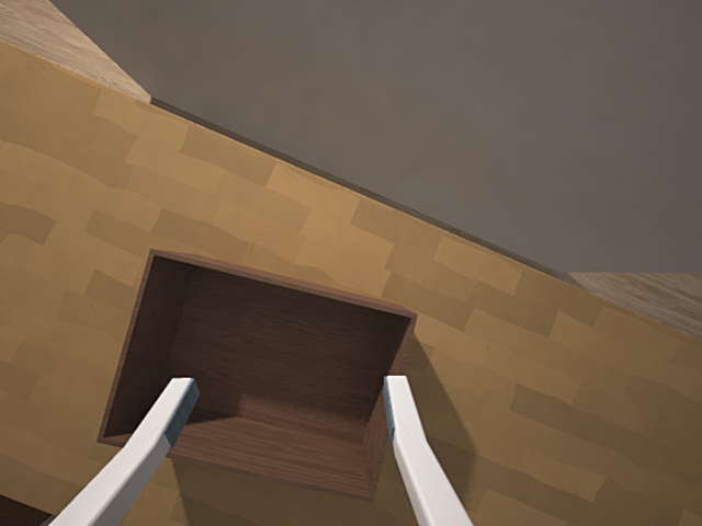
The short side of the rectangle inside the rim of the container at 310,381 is 20.2 centimeters.
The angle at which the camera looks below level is 87 deg.
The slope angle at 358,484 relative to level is 90 deg.
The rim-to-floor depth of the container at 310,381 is 9.5 centimeters.
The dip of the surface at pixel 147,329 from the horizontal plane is 90 deg.
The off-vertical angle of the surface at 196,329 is 90 deg.
